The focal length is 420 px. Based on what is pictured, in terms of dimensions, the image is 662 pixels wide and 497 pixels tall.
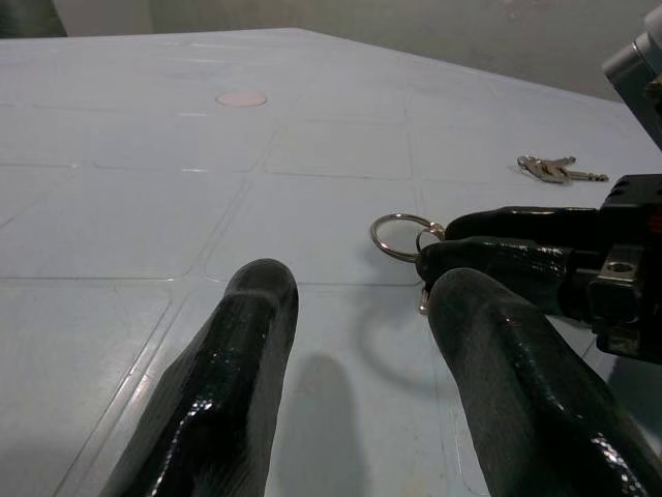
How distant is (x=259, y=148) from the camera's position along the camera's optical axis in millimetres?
322

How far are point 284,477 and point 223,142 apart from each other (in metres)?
0.264

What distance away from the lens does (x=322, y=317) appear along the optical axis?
0.176m

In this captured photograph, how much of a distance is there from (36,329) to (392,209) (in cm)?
18.7

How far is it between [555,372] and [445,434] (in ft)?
0.278

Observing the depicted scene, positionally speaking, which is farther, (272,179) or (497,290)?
(272,179)

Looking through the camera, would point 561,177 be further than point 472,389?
Yes

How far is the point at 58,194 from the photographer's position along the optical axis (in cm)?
24.7

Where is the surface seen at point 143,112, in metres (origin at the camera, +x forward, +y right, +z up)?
(0.373, -0.175, 0.120)

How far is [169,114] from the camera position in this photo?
0.373 metres

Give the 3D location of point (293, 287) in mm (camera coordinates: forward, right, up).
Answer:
(98, -10, -10)

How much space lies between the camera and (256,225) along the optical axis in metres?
0.233

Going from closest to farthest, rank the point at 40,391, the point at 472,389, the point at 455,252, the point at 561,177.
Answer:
the point at 472,389 → the point at 40,391 → the point at 455,252 → the point at 561,177

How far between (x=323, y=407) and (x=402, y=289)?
72 millimetres

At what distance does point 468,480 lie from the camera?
12.3 centimetres

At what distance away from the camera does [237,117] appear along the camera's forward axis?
1.236 feet

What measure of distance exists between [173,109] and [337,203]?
220 mm

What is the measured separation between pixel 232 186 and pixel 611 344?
0.217m

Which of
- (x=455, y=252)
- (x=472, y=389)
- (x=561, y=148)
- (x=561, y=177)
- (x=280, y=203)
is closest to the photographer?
(x=472, y=389)

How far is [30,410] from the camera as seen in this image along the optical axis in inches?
5.27

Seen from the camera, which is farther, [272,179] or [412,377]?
[272,179]

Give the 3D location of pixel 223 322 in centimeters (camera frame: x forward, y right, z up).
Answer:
(7.1, -1.9, -1.3)

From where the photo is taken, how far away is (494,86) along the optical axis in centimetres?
53.4
